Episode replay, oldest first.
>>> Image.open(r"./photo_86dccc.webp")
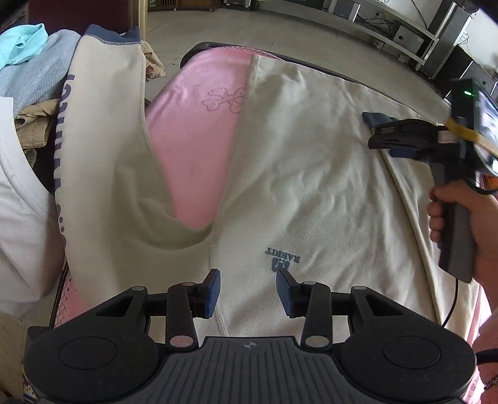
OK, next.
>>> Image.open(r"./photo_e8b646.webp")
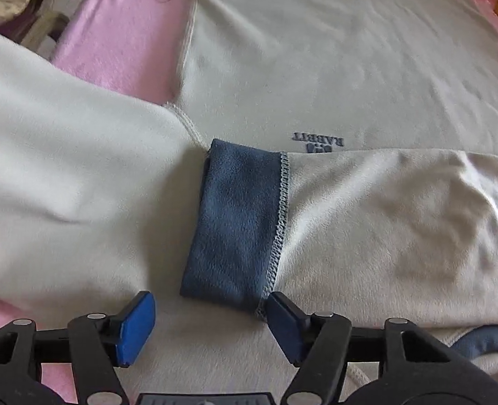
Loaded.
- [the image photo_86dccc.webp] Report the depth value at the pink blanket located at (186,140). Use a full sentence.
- Seen from the camera, the pink blanket located at (186,140) lies at a depth of 246 mm.
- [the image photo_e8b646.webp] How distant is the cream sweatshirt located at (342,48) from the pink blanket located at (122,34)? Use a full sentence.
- From the pink blanket located at (122,34) to the cream sweatshirt located at (342,48) it is 177 mm.
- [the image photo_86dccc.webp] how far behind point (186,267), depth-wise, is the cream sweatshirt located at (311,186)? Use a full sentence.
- The depth gap between point (186,267) and the farther cream sweatshirt located at (311,186) is 47 mm.
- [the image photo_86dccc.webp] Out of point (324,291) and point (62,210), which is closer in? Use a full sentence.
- Between point (62,210) and point (324,291), the nearer to the camera turns out to be point (324,291).
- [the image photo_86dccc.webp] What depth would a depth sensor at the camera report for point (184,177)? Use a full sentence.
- From where the picture was taken, point (184,177) is about 226 mm away.
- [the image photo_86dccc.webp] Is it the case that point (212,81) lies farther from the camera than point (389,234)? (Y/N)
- Y
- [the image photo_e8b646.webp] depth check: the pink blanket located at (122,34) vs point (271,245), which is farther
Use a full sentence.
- Comparing how far the pink blanket located at (122,34) and point (271,245) are from the camera, the farther is the pink blanket located at (122,34).
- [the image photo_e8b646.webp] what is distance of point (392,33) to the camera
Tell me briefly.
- Point (392,33) appears at a camera distance of 267 mm.
